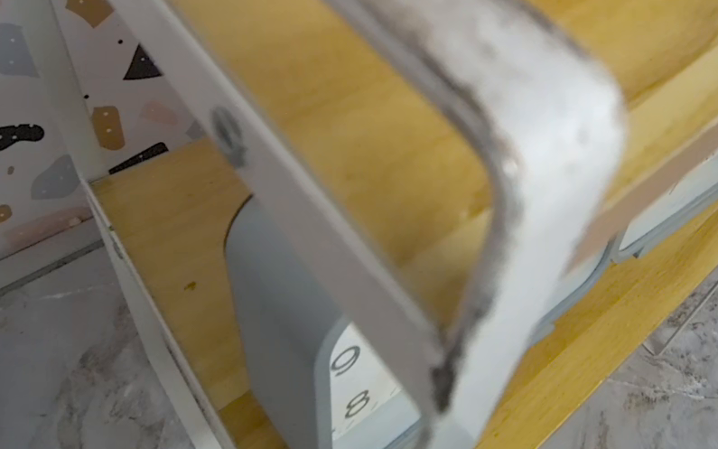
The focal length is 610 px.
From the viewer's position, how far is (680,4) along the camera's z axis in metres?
0.092

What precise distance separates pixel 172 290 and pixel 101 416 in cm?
17.2

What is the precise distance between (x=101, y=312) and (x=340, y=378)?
293 mm

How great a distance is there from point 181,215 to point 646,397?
0.324m

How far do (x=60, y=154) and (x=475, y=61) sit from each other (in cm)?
45.3

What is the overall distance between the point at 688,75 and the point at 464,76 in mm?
61

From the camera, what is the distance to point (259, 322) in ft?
0.562

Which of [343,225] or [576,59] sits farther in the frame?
[343,225]

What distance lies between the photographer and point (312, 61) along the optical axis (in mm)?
74

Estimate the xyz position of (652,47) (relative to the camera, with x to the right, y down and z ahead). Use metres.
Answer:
(0.045, -0.025, 0.085)

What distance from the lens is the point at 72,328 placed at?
41.7 cm

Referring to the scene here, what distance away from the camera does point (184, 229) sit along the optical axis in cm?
27.1

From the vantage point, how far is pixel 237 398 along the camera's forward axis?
23.0 centimetres

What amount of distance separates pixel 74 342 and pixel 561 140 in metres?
0.424

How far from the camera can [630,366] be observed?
423 millimetres

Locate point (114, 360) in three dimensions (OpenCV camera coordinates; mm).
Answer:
(-148, 75, 407)

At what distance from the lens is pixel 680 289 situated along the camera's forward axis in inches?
10.52

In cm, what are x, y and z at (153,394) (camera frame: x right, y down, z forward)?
(-12.1, 9.3, 39.7)

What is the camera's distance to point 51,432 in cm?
38.2
